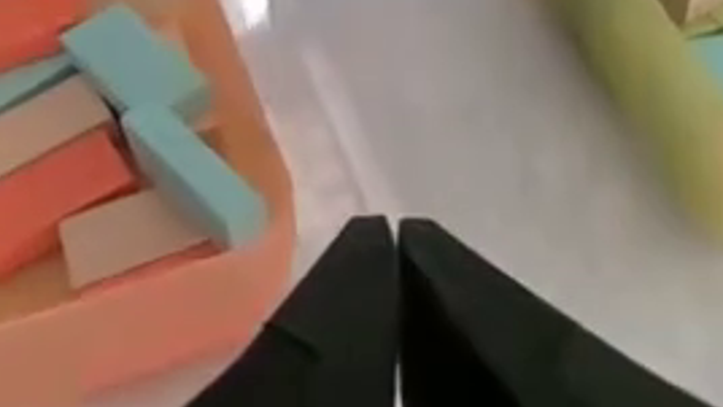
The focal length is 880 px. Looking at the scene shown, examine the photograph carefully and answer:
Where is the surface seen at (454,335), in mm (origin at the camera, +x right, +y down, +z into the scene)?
(8, 11, 77)

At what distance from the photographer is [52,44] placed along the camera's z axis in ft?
1.097

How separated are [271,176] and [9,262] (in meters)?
0.108

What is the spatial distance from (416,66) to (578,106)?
65mm

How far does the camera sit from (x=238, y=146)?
0.299 m

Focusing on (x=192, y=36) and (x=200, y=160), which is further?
(x=192, y=36)

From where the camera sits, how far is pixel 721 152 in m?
0.269

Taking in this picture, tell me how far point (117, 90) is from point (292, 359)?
261mm

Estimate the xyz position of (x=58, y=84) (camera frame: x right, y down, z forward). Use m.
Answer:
(-0.121, -0.047, 0.340)

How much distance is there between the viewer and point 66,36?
329 millimetres

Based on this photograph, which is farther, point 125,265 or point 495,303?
point 125,265

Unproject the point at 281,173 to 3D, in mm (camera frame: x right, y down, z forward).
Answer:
(-22, -8, 243)

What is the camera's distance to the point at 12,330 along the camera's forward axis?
0.225m

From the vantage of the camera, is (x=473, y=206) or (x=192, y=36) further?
(x=192, y=36)

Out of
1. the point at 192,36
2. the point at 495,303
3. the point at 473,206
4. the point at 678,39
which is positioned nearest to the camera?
the point at 495,303

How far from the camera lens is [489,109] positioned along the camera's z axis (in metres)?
0.342

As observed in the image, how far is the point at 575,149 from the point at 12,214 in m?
0.204

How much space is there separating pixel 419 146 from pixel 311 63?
0.204 ft

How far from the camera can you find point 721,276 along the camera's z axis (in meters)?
0.298

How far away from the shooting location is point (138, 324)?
248mm

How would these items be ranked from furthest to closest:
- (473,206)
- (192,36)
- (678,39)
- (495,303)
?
(192,36), (473,206), (678,39), (495,303)

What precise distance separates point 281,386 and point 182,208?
0.236 meters

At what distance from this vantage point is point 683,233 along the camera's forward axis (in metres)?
0.307
